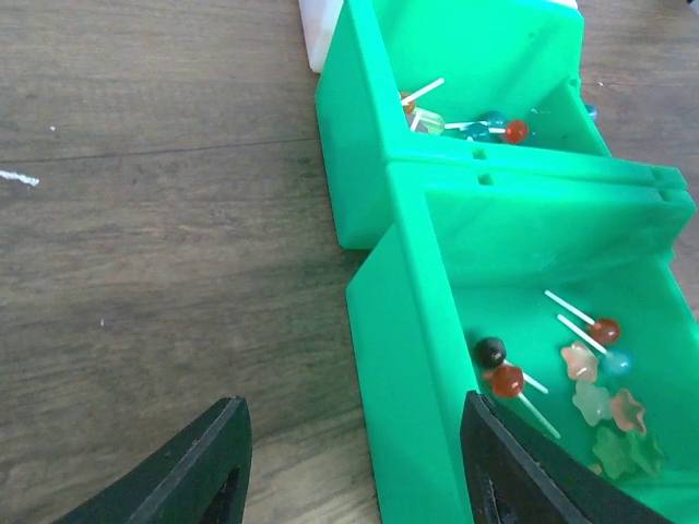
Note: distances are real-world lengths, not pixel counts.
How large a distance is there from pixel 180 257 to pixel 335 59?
11.2cm

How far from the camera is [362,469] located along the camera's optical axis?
0.163m

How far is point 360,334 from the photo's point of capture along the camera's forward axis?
173mm

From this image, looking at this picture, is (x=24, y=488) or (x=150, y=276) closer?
(x=24, y=488)

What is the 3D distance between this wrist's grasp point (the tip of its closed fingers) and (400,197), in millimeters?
65

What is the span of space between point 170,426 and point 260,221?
0.308 feet

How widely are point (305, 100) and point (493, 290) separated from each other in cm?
14.9

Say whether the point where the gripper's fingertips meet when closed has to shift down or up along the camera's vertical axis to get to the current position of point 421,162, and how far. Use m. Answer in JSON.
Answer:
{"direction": "up", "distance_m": 0.067}

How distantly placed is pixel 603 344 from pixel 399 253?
0.150 m

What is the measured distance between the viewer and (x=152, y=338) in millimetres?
160

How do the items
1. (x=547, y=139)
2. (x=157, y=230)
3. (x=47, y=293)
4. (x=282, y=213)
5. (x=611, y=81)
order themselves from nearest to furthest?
(x=47, y=293), (x=157, y=230), (x=282, y=213), (x=547, y=139), (x=611, y=81)

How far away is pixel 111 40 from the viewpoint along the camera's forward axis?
22.0 cm

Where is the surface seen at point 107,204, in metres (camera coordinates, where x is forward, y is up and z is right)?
(0.178, 0.026, -0.104)

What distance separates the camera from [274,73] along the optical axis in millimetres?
247

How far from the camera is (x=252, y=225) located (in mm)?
196

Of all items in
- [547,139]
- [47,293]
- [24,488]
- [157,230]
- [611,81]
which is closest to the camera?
[24,488]

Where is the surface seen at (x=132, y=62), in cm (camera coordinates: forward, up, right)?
(21.7, 10.4, -11.4)

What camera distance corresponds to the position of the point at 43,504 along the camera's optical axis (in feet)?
0.421

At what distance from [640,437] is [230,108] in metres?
0.261

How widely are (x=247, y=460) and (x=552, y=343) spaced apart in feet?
0.578

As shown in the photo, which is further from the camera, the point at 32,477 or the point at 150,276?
the point at 150,276

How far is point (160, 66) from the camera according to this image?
222 mm

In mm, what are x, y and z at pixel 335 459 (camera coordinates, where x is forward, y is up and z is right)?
(162, -73, -7)

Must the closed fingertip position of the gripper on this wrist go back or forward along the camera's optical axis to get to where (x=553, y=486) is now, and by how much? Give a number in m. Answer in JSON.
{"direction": "back", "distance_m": 0.039}

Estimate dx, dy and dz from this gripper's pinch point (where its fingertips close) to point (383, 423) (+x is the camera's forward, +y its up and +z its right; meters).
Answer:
(0.056, -0.021, 0.010)

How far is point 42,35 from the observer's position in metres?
0.207

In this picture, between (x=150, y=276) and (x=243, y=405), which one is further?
(x=150, y=276)
